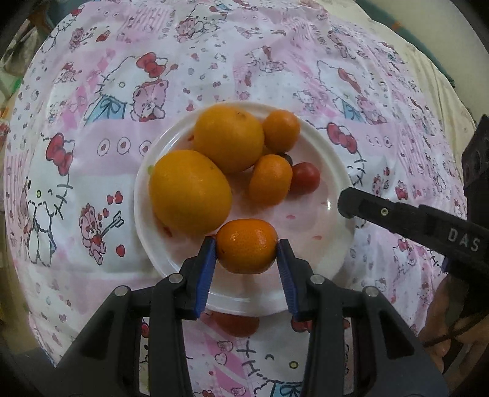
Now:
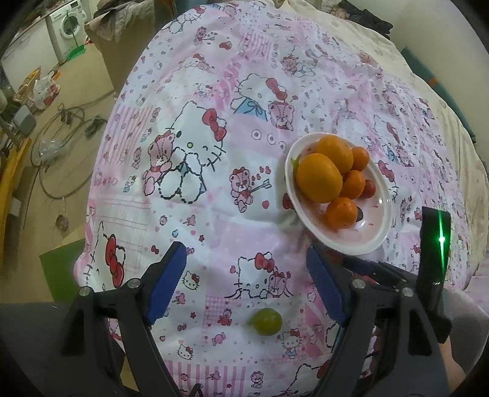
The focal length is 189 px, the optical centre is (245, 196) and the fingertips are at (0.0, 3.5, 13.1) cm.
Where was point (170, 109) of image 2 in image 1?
[31, 150]
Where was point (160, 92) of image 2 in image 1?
[32, 129]
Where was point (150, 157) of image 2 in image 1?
[22, 216]
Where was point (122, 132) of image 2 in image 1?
[15, 185]
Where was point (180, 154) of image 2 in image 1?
[31, 209]
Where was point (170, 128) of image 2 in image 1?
[27, 177]
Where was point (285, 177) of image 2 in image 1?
[134, 205]
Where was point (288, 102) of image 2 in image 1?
[162, 78]
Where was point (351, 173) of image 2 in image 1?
[260, 162]
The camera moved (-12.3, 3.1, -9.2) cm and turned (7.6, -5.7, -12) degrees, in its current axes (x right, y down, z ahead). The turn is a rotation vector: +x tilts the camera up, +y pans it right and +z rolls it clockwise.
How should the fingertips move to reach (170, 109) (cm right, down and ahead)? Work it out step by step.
Match in image 1: (31, 150)
Lens distortion: too large to triangulate
Depth ≈ 22.7 cm
Right of the camera ≈ -10.4 cm
Down from the camera ≈ -12.0 cm
Offset = (right, down, depth) - fingertips = (-10.4, -12.0, 22.7) - (0.0, 3.5, 13.1) = (-10.4, -15.5, 9.6) cm
Between the fingers? no
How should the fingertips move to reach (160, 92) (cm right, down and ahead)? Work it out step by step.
Match in image 1: (32, 129)
Lens distortion: too large to triangulate
Depth ≈ 24.6 cm
Right of the camera ≈ -13.5 cm
Down from the camera ≈ -16.5 cm
Offset = (right, down, depth) - fingertips = (-13.5, -16.5, 24.6) - (0.0, 3.5, 13.1) = (-13.5, -20.0, 11.5) cm
Between the fingers? no
